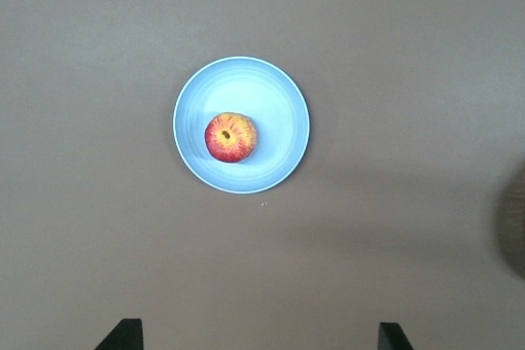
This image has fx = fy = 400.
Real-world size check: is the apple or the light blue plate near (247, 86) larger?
the light blue plate
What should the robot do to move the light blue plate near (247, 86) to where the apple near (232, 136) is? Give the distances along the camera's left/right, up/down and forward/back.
1.7 centimeters to the left; 7.9 centimeters down; 4.2 centimeters back
